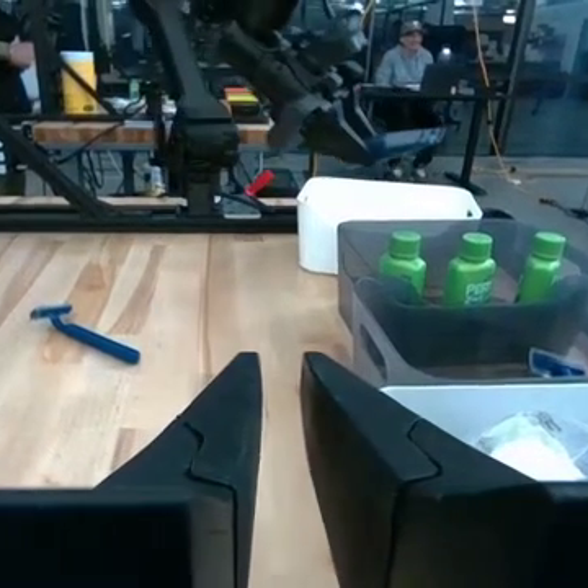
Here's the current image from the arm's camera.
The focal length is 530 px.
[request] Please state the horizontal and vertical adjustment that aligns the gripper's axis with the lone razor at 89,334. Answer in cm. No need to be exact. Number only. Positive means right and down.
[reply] (-14, 14)
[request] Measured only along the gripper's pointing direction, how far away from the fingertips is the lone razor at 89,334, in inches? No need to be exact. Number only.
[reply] 13
